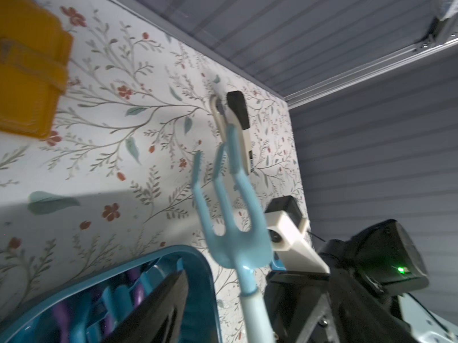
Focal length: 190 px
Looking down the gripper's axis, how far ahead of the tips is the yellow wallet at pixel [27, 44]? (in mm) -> Roughly 116 mm.
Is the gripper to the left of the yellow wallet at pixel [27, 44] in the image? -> Nope.
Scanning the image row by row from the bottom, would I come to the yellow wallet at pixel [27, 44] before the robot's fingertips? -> Nope.
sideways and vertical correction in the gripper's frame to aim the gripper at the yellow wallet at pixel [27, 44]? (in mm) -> 179 mm left, 103 mm up.
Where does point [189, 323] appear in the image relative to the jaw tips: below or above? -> Below.
